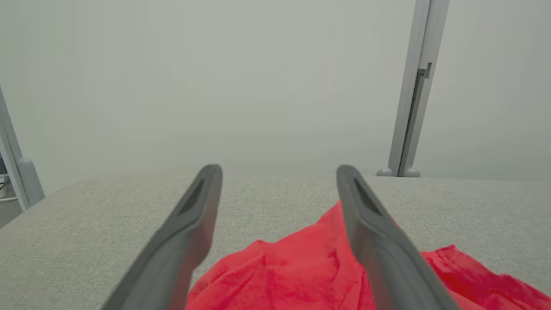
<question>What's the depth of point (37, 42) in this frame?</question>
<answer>~694mm.</answer>
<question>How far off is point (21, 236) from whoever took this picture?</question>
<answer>~354mm.</answer>
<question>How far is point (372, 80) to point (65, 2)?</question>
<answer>~691mm.</answer>
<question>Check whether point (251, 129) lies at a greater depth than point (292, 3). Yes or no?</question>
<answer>Yes.</answer>
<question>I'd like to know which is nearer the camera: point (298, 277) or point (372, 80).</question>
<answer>Point (298, 277).</answer>
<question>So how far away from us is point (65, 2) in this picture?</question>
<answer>~652mm.</answer>
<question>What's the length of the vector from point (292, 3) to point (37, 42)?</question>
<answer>~588mm.</answer>
